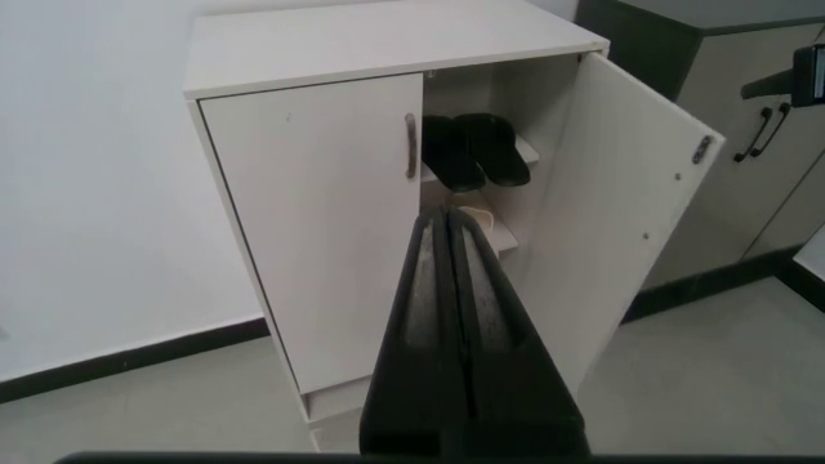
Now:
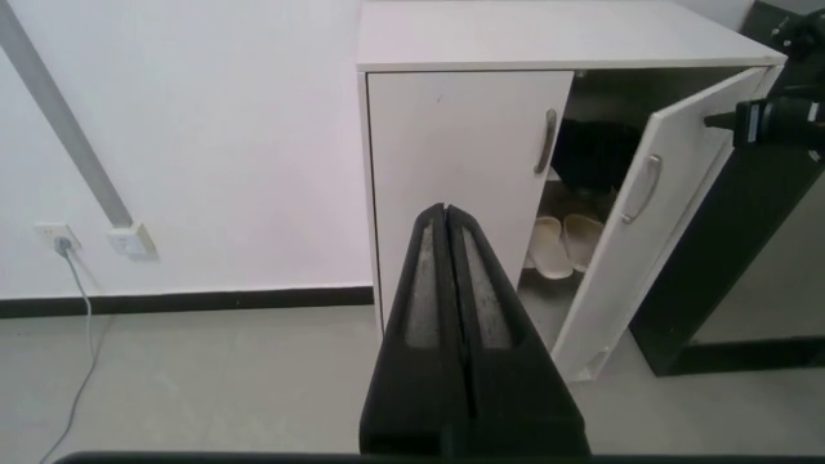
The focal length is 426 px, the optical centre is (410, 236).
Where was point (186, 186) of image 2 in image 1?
[23, 245]
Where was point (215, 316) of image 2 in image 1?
[99, 383]
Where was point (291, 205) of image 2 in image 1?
[164, 246]
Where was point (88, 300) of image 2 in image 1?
out of view
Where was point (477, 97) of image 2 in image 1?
[328, 110]
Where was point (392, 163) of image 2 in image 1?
[251, 190]
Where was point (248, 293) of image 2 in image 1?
[134, 349]
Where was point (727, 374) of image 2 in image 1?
[623, 329]
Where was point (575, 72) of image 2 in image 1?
[424, 74]
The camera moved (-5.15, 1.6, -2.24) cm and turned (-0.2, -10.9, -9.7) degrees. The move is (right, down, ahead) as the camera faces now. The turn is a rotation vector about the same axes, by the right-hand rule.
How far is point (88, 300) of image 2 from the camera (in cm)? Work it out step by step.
Match in image 1: out of view, so can't triangulate
Depth ≈ 103.5 cm
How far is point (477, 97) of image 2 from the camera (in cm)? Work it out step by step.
Match in image 1: (328, 110)
Lens distortion: small
Without the rotation = (328, 110) rotated by (0.2, 10.9, 9.7) degrees = (432, 105)
Disparity in x = 432 - 477 = -45 px
Pixels from centre = 432 - 410 = 22 px
Depth = (focal length × move right - pixels from centre × move ahead) / disparity = (426 × (-5.15) - 22 × (-2.24)) / (-45) = (-2193.9 - (-49.28)) / (-45) = -2144.62 / (-45) = 47.7 cm
